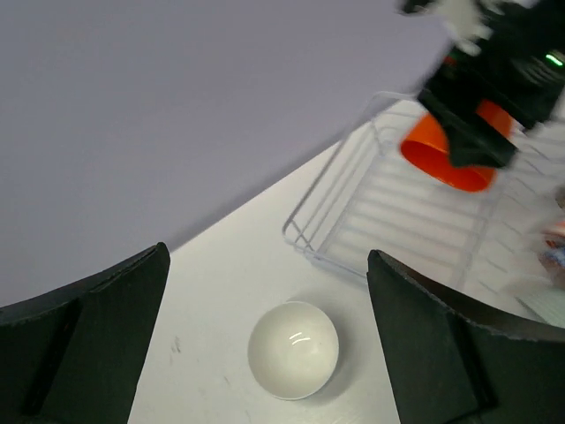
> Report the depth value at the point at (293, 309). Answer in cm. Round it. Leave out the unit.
47
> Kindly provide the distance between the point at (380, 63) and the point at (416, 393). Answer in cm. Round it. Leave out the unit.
65
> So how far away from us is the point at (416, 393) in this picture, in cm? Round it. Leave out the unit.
9
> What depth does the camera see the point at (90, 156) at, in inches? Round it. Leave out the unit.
19
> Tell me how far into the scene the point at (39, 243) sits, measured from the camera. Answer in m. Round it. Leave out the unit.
0.52
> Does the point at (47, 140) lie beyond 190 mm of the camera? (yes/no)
Yes.
